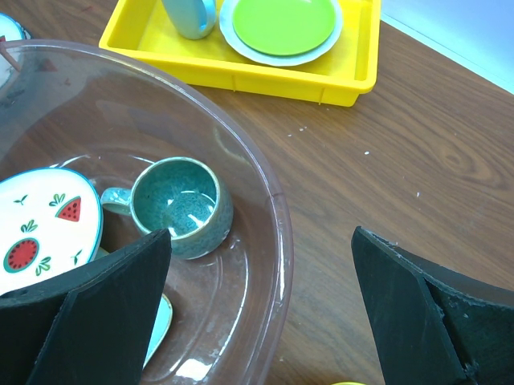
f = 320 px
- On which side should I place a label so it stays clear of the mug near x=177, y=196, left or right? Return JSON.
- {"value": "right"}
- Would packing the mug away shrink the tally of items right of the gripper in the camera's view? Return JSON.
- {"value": "no"}
